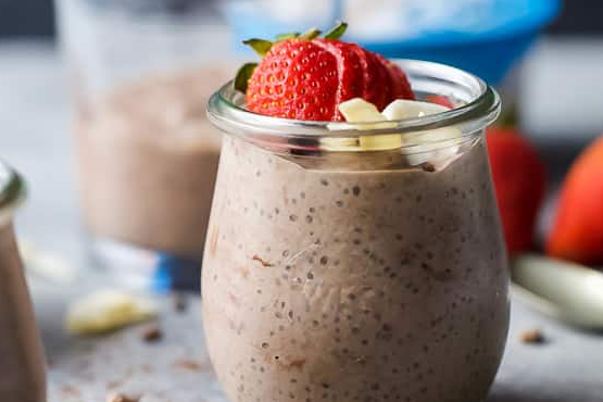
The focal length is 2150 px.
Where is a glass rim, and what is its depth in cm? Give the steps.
Pixel: (343, 129)
Opposite edges: (212, 123), (499, 99)
Apparent size = √((499 - 212)² + (123 - 99)²) = 288 px
Physical size ≈ 6.3 cm
Depth = focal length · physical size / apparent size = 2150 · 6.3 / 288 = 47.0 cm
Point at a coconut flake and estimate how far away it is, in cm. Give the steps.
Pixel: (109, 311)
Opposite edges: (64, 318), (158, 304)
Apparent size = √((158 - 64)² + (318 - 304)²) = 95 px
Physical size ≈ 2.5 cm
Depth = focal length · physical size / apparent size = 2150 · 2.5 / 95 = 56.6 cm
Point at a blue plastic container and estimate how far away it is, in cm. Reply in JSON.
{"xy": [448, 12], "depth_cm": 68.3}
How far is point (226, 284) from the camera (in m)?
0.476
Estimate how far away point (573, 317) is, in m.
0.554
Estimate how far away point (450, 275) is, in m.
0.465
